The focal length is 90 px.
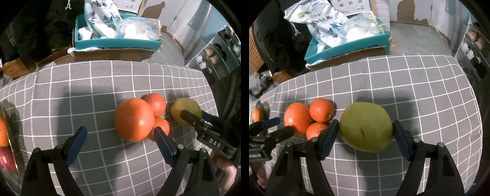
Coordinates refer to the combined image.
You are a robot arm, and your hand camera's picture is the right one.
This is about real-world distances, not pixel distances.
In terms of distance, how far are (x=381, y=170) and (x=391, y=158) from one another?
0.028 m

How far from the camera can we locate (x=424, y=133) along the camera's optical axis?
13.1cm

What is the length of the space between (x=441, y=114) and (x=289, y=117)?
0.279m

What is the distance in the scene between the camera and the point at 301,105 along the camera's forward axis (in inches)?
5.47

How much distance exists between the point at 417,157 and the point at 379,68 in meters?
0.164

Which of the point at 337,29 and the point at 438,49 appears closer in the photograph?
the point at 337,29

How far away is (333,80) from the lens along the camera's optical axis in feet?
0.610

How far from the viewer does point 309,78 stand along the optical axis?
19.6 cm

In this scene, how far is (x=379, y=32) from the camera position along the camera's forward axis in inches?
10.52

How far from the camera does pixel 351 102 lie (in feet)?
0.576

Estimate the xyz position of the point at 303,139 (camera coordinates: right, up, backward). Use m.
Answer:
(-0.140, -0.096, -0.160)

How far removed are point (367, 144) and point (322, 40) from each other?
1.391ft

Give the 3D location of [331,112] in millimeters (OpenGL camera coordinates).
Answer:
(-60, -27, -156)

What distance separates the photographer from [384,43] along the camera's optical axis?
0.302 metres

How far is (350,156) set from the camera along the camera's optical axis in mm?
140

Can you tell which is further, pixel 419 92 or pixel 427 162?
pixel 419 92

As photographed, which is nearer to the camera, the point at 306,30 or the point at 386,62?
the point at 386,62
